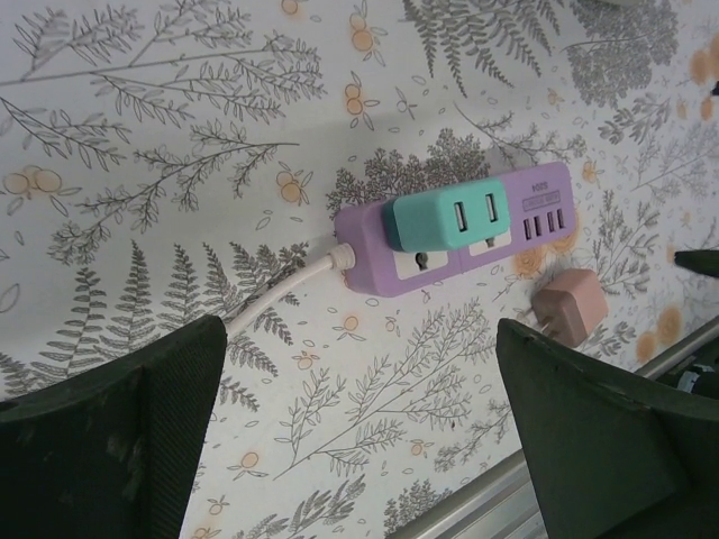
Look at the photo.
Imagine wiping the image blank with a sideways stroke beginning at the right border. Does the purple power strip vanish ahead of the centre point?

Yes

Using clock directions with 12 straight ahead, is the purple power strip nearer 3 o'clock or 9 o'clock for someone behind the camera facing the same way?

3 o'clock

